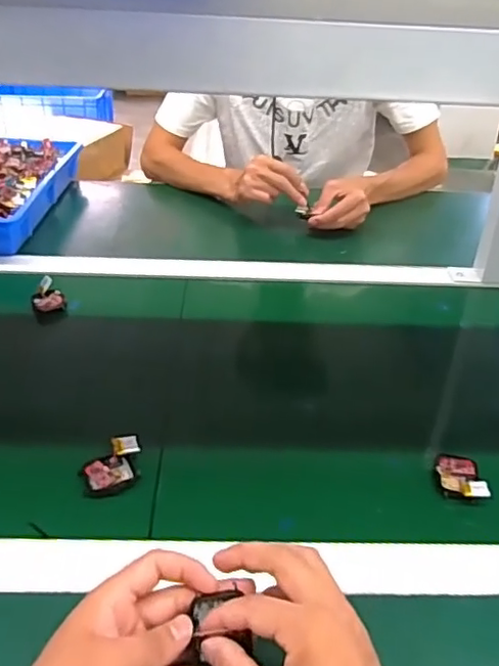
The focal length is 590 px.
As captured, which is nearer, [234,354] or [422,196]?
[422,196]

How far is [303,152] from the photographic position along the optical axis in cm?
105.8

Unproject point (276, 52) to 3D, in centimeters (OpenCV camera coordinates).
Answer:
(1.4, -14.3, 28.0)

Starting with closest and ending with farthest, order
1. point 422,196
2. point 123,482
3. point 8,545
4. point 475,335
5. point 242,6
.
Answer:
point 242,6 → point 123,482 → point 8,545 → point 475,335 → point 422,196

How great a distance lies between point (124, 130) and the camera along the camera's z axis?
2.434 metres

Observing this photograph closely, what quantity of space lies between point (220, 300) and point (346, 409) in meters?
0.350

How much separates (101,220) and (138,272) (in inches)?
6.05

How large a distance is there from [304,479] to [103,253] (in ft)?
1.502

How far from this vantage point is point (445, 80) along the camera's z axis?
29.0 cm

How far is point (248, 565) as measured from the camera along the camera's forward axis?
1.332 feet

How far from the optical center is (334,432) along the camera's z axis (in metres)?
1.265

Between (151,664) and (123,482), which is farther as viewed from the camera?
(123,482)

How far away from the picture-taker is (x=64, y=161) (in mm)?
969

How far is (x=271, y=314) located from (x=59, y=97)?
1902 millimetres

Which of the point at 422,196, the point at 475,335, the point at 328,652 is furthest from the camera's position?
the point at 422,196

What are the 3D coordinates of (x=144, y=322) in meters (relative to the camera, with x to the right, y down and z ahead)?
(-0.231, -0.035, 1.333)

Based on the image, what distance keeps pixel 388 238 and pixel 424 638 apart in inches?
26.54

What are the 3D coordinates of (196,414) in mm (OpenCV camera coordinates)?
(-112, 162, 1334)

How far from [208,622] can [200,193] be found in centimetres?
77.1

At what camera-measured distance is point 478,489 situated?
53.8cm

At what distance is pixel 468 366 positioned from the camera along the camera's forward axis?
89.6 centimetres

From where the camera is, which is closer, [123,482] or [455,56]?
[455,56]

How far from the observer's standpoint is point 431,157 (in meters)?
1.028
